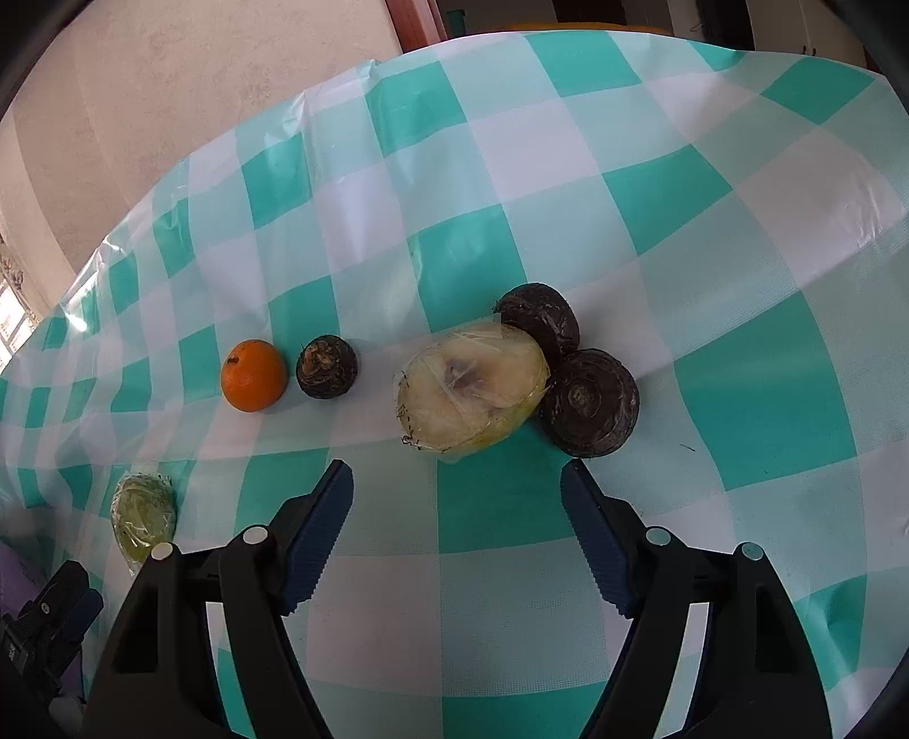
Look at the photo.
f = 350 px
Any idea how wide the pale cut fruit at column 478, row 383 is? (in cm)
6.0 centimeters
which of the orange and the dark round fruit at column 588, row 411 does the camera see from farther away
The orange
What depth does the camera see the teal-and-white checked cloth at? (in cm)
10.2 centimeters
